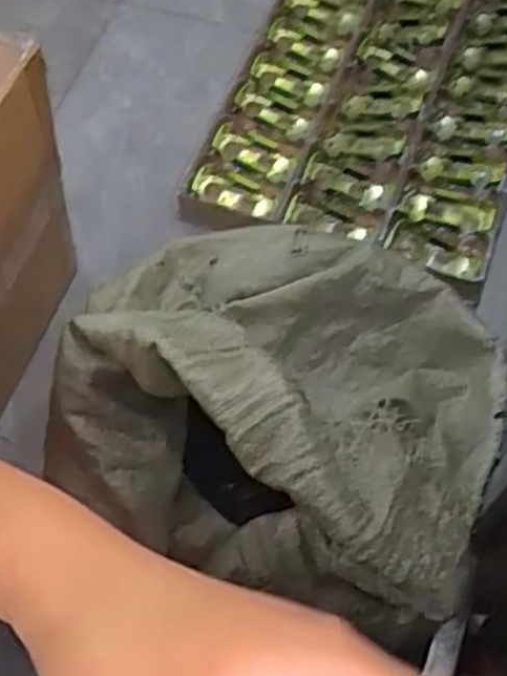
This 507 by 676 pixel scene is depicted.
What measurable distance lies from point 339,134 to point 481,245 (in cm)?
27.6

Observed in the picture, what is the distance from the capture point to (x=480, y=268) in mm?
1104

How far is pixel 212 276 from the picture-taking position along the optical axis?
84.0 centimetres

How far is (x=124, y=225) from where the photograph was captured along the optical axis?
118.4 centimetres

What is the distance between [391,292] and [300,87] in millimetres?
583

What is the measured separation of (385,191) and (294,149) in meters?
0.156

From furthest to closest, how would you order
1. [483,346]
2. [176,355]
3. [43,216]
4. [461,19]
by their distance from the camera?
1. [461,19]
2. [43,216]
3. [483,346]
4. [176,355]

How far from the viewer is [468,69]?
4.165 ft

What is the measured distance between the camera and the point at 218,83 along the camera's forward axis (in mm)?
1296

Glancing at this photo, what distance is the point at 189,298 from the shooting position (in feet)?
2.720

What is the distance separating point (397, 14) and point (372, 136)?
0.263 meters

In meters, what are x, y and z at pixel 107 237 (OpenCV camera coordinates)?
(-0.214, -0.148, 1.181)

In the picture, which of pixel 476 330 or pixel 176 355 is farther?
pixel 476 330

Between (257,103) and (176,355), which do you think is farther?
(257,103)

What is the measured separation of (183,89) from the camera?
131.8 centimetres

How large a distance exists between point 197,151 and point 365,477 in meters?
0.730

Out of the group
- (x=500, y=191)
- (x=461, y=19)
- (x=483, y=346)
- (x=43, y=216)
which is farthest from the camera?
(x=461, y=19)

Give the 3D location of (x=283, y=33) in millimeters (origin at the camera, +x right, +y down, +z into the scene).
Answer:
(49, -493, 1290)

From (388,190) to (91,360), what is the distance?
636 millimetres

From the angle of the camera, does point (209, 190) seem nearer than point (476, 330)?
No

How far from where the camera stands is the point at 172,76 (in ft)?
4.363

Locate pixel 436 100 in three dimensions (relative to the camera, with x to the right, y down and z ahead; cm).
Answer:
(28.3, -36.9, 123.3)

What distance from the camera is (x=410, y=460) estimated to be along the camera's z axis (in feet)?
2.143
